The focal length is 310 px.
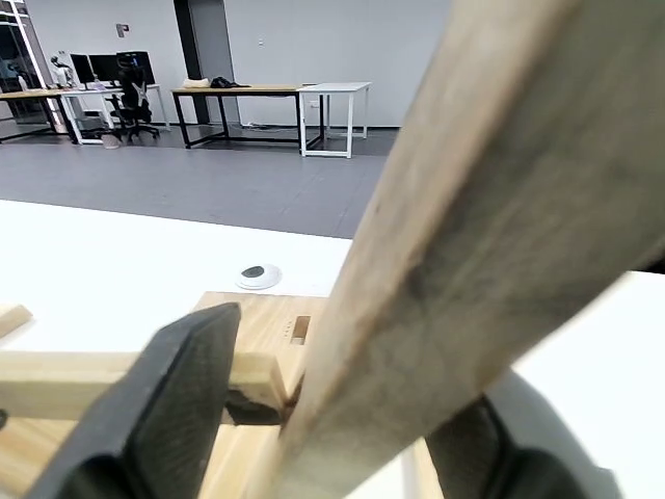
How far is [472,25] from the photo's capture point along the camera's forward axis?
5.2cm

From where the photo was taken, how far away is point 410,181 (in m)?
0.058

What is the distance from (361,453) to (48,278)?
48.7cm

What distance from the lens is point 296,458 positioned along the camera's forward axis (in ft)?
0.263

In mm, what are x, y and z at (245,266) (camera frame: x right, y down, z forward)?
(-103, -12, 398)

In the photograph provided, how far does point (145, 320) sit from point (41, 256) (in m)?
0.253

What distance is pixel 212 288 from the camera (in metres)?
0.365

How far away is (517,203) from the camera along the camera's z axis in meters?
0.044

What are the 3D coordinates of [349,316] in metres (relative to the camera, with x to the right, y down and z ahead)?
(0.004, 0.008, 0.063)

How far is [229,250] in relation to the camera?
0.428 m

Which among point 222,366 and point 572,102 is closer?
point 572,102

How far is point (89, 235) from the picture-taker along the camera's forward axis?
1.584ft

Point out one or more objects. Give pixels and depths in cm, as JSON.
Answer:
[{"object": "crossbar", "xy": [64, 386], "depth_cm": 9.6}, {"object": "held leg", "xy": [458, 208], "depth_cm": 4.6}]

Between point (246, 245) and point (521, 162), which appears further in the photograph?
point (246, 245)

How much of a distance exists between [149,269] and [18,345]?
145 mm

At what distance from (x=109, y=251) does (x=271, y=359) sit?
1.512 feet

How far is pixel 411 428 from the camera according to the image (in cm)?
6.5

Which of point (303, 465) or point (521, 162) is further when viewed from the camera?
point (303, 465)
